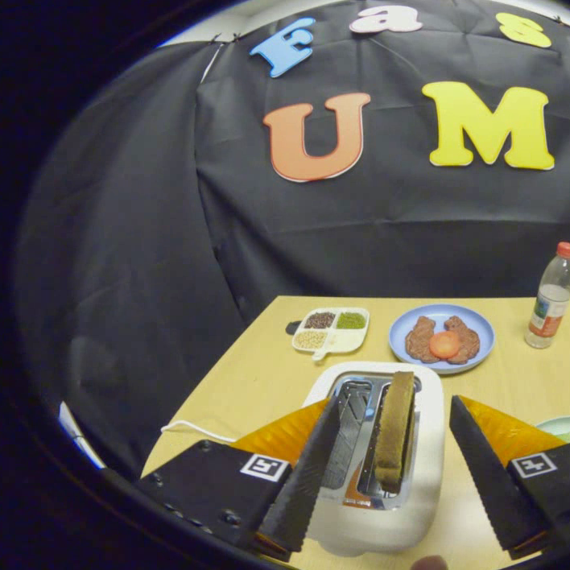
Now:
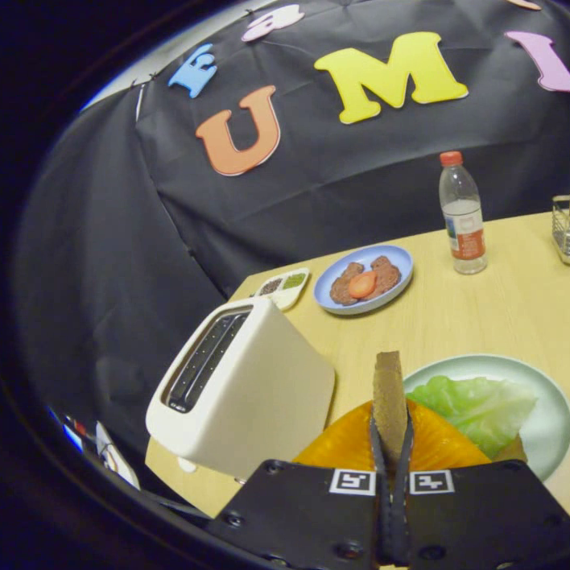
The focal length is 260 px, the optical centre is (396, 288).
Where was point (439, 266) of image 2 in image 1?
[509, 335]
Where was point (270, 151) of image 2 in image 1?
[344, 168]
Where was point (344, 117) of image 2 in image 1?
[434, 157]
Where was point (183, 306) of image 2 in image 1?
[190, 310]
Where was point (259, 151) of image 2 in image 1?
[332, 164]
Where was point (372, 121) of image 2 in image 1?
[460, 169]
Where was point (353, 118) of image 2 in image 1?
[443, 161]
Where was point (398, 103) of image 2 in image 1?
[491, 159]
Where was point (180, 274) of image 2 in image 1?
[196, 273]
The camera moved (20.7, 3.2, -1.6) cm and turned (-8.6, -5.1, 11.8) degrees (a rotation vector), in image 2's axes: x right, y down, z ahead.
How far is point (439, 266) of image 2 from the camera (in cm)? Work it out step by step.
Match in image 1: (509, 335)
Lens distortion: too large to triangulate
Depth by eye ≈ 50.0 cm
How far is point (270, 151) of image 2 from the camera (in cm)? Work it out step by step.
Match in image 1: (344, 168)
Lens distortion: too large to triangulate
Depth by eye ≈ 60.2 cm
